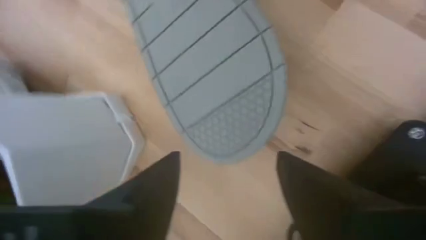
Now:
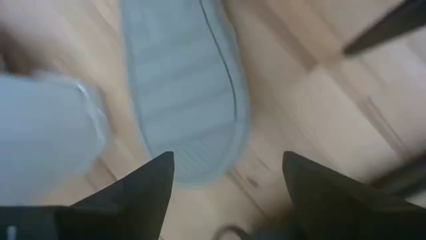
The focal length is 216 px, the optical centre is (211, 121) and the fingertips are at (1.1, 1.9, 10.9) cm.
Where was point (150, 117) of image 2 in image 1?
[177, 97]
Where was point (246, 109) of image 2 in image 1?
[281, 54]
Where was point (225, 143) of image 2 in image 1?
[264, 103]
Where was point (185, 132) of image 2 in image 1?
[217, 102]
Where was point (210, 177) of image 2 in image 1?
[249, 151]
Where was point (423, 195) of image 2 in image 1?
out of view
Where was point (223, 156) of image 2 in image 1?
[262, 121]
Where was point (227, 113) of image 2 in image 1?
[260, 66]
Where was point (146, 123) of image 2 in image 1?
[174, 104]
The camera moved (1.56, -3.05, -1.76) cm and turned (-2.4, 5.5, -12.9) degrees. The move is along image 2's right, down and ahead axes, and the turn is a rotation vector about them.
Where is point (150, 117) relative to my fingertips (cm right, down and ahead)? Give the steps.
Match in image 1: (177, 97)
Lens distortion: small
With the camera's turn undone = (177, 97) rotated by (2.4, -5.5, 12.9) degrees = (163, 78)
Shift in y = 78 - 117 = -39 px
Pixels from centre = 78 - 121 = -43 px
Depth = (focal length × move down - pixels from centre × move ahead) / shift = (216 × (-3.05) - (-43) × (-1.76)) / (-39) = (-658.8 - 75.68) / (-39) = -734.48 / (-39) = 18.8 cm
Right of the camera = (x - centre x) × depth / focal length = (150 - 211) × 18.8 / 216 = -5.3 cm
Down from the camera = (y - centre y) × depth / focal length = (117 - 121) × 18.8 / 216 = -0.3 cm
Offset = (right, down, depth) - fingertips = (-5.3, -0.3, 18.8) - (1.1, 1.9, 10.9) = (-6.4, -2.2, 7.9) cm
Between the fingers? no
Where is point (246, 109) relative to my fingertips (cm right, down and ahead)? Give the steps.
Match in image 1: (281, 54)
Lens distortion: small
With the camera's turn undone = (281, 54) rotated by (2.4, -5.5, 12.9) degrees = (273, 61)
Shift in y = 61 - 109 = -48 px
Pixels from centre = 61 - 121 = -60 px
Depth = (focal length × move down - pixels from centre × move ahead) / shift = (216 × (-3.05) - (-60) × (-1.76)) / (-48) = (-658.8 - 105.6) / (-48) = -764.4 / (-48) = 15.9 cm
Right of the camera = (x - centre x) × depth / focal length = (246 - 211) × 15.9 / 216 = 2.6 cm
Down from the camera = (y - centre y) × depth / focal length = (109 - 121) × 15.9 / 216 = -0.9 cm
Offset = (right, down, depth) - fingertips = (2.6, -0.9, 15.9) - (1.1, 1.9, 10.9) = (1.5, -2.8, 5.0) cm
Between the fingers? no
